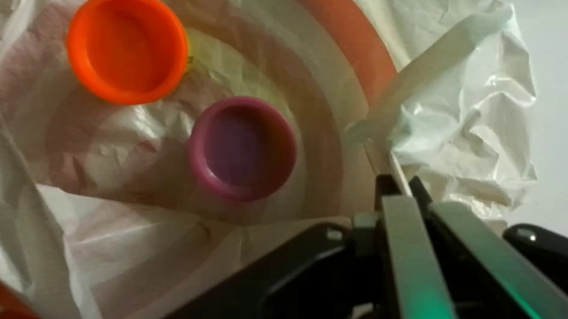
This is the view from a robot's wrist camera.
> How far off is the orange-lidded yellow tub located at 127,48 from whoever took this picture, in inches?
About 8.2 inches
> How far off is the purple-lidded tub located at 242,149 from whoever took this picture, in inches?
About 8.6 inches
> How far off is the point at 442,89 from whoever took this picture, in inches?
About 6.5 inches
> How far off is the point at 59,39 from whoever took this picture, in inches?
About 9.9 inches
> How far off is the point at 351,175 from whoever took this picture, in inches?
About 10.5 inches
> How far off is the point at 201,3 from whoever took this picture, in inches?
About 9.7 inches
